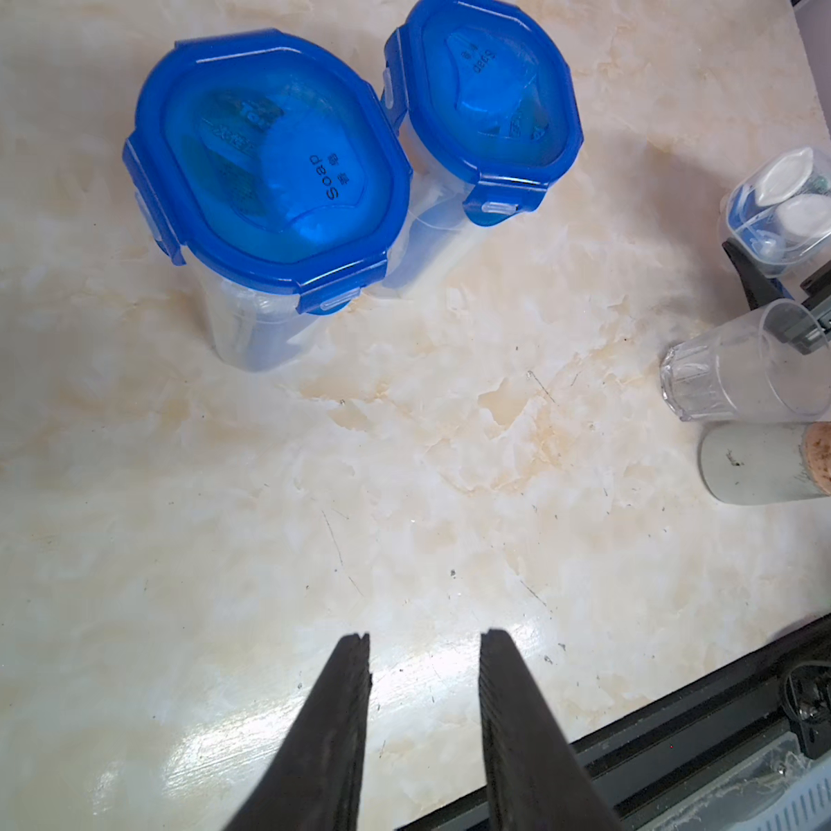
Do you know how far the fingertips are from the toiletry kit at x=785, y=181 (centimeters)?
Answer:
38.1
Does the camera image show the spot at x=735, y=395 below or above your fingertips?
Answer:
above
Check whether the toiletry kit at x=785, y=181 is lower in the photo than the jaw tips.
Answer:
no
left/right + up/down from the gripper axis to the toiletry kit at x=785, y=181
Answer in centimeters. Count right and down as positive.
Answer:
(24.8, -6.9)
